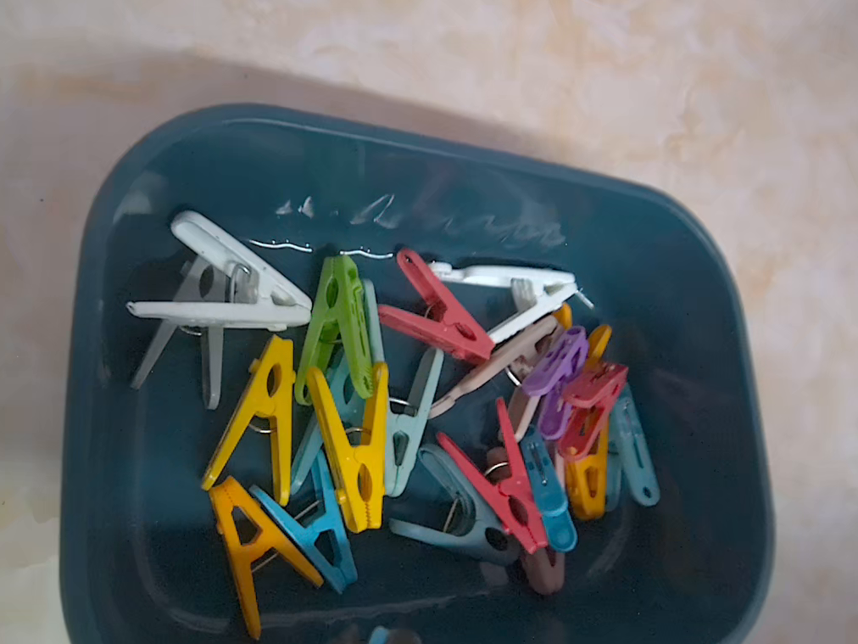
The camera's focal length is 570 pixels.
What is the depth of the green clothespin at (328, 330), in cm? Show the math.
True size: about 2.3 cm
Edge pixels: (306, 330), (369, 330)
Apparent size = 369 - 306 = 63 px
Distance = focal length * true size / apparent size = 570 * 2.3 / 63 = 20.8 cm
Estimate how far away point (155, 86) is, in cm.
22.0
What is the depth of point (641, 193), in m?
0.221
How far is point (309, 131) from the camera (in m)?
0.168
